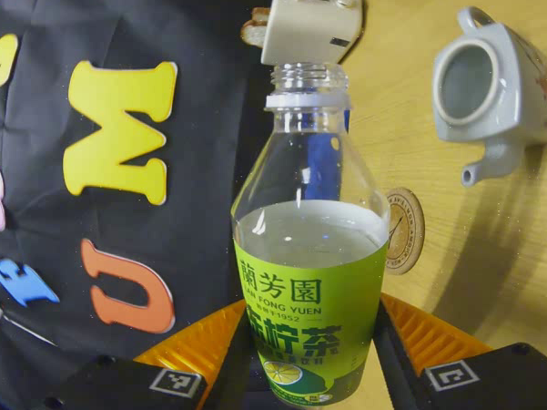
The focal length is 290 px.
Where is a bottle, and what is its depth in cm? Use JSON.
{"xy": [309, 210], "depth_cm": 8.7}
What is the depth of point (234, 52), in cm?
54.6
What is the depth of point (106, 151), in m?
0.521
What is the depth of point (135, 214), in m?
0.556
